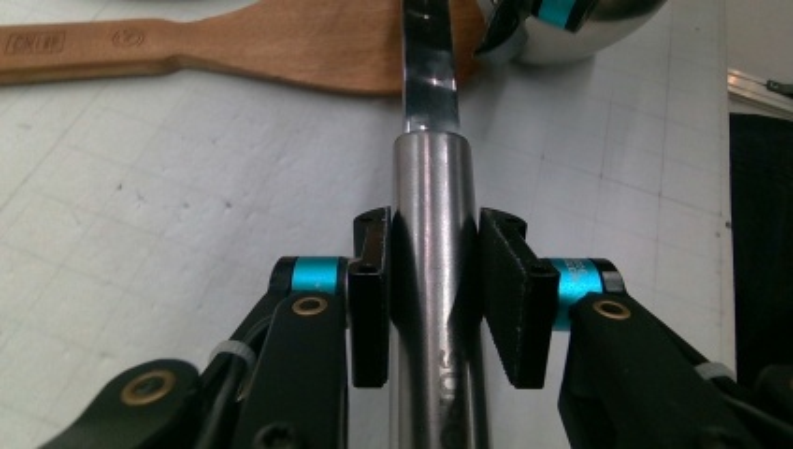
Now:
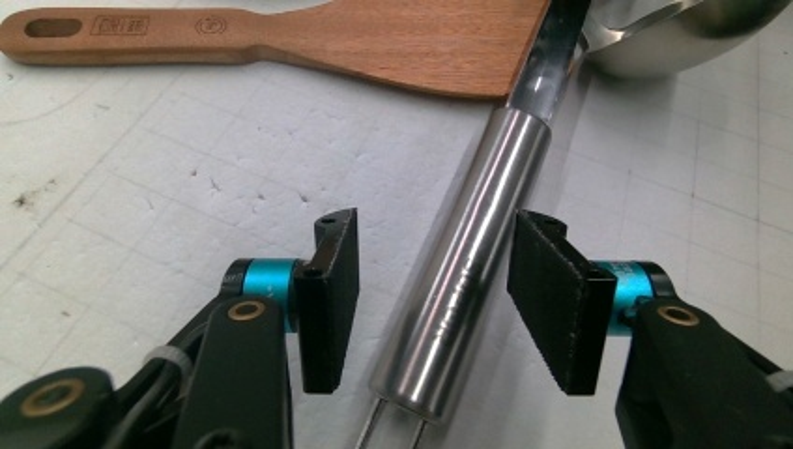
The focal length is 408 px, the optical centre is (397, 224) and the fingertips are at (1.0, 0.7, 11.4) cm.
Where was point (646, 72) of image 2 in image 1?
[558, 58]
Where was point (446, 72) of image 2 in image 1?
[363, 70]
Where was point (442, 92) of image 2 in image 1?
[359, 91]
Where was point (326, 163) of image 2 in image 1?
[248, 168]
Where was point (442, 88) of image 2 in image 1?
[359, 87]
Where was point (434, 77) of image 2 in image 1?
[352, 76]
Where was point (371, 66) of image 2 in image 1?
[290, 69]
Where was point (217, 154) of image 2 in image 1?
[142, 166]
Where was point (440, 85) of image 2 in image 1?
[357, 84]
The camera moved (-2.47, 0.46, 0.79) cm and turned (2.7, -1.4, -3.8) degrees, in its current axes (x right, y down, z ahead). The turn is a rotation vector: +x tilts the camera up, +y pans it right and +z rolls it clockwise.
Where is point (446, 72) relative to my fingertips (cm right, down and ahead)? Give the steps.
Match in image 1: (363, 70)
Lens distortion: small
Corrected for the turn = (363, 70) rotated by (-2.7, 1.4, 3.8) degrees = (383, 90)
Shift in x = 383 - 446 = -63 px
Pixels from centre = 383 - 397 = -14 px
Depth = (focal length * move right - pixels from centre * move ahead) / shift = (408 * (-2.47) - (-14) * 0.79) / (-63) = (-1007.76 - (-11.06)) / (-63) = -996.7 / (-63) = 15.8 cm
Right of the camera = (x - centre x) * depth / focal length = (446 - 397) * 15.8 / 408 = 1.9 cm
Down from the camera = (y - centre y) * depth / focal length = (72 - 224) * 15.8 / 408 = -5.9 cm
Offset = (right, down, depth) - fingertips = (1.9, -5.9, 15.8) - (1.0, 0.7, 11.4) = (0.9, -6.6, 4.4) cm
Between the fingers? no
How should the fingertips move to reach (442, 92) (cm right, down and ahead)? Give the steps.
Match in image 1: (359, 91)
Lens distortion: small
Corrected for the turn = (359, 91) rotated by (-2.7, 1.4, 3.8) degrees = (378, 110)
Shift in x = 378 - 442 = -64 px
Pixels from centre = 378 - 397 = -19 px
Depth = (focal length * move right - pixels from centre * move ahead) / shift = (408 * (-2.47) - (-19) * 0.79) / (-64) = (-1007.76 - (-15.01)) / (-64) = -992.75 / (-64) = 15.5 cm
Right of the camera = (x - centre x) * depth / focal length = (442 - 397) * 15.5 / 408 = 1.7 cm
Down from the camera = (y - centre y) * depth / focal length = (92 - 224) * 15.5 / 408 = -5.0 cm
Offset = (right, down, depth) - fingertips = (1.7, -5.0, 15.5) - (1.0, 0.7, 11.4) = (0.7, -5.7, 4.1) cm
Between the fingers? no
